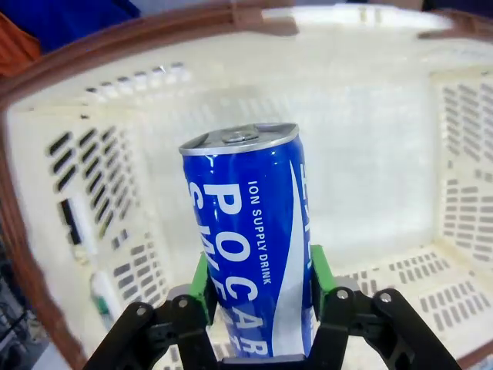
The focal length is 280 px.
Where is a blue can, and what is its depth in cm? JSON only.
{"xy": [243, 169], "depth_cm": 9.6}
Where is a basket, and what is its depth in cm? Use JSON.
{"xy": [390, 105], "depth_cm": 29.0}
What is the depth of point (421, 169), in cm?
30.9
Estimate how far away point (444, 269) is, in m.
0.274
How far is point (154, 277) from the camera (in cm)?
28.0
